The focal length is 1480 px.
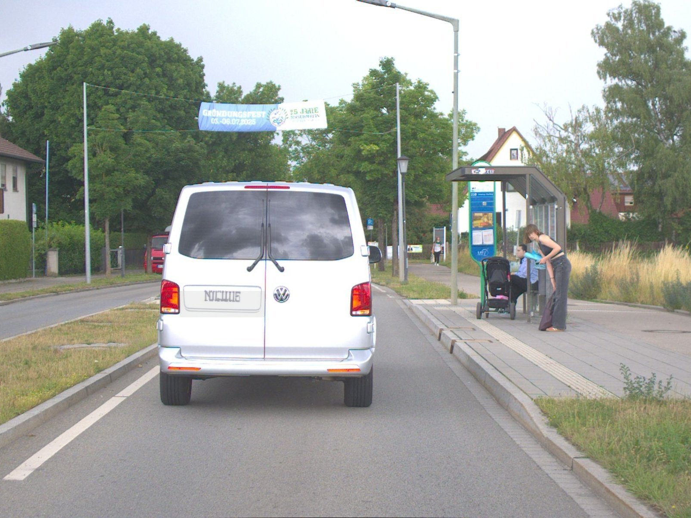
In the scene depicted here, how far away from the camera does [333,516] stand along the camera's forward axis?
8.08m

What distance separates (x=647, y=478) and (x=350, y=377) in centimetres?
377

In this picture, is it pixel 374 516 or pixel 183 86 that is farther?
pixel 183 86

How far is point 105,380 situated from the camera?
14.5m

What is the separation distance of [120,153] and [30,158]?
21193 mm

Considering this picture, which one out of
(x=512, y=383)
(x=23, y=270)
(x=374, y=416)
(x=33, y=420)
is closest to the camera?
(x=33, y=420)

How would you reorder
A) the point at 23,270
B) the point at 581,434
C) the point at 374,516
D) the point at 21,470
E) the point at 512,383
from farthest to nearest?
the point at 23,270 → the point at 512,383 → the point at 581,434 → the point at 21,470 → the point at 374,516

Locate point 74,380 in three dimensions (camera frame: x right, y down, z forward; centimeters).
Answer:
(-262, 116, 1425)

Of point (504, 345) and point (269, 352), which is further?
point (504, 345)

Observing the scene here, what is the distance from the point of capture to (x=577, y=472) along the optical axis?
31.7ft

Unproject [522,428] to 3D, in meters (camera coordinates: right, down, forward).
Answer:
(1.42, 1.35, 11.86)

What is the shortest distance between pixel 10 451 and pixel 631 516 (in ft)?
14.6

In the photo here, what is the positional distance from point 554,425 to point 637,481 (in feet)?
9.12

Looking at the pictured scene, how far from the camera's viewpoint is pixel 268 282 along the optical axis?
469 inches

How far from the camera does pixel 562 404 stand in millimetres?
11836

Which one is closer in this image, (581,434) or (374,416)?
(581,434)

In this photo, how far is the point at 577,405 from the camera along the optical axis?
11.7 meters

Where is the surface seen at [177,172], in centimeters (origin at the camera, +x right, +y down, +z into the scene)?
(-683, -349, 6016)

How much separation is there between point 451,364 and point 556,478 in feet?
28.3

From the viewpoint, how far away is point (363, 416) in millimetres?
12288

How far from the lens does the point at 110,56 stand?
77.3m

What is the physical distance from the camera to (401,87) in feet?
183

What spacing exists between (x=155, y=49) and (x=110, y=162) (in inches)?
976
